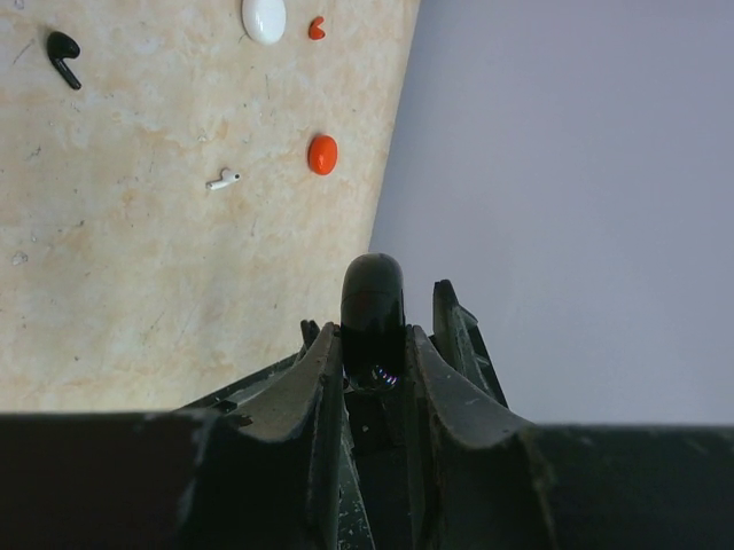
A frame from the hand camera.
The black charging case at (x=373, y=300) sits 14.3 cm from the camera.
The real-world distance between the black charging case at (x=373, y=300) and the black earbud at (x=61, y=48) is approximately 25.5 cm.
The range from the camera to the black earbud at (x=61, y=48) is 25.7 cm.
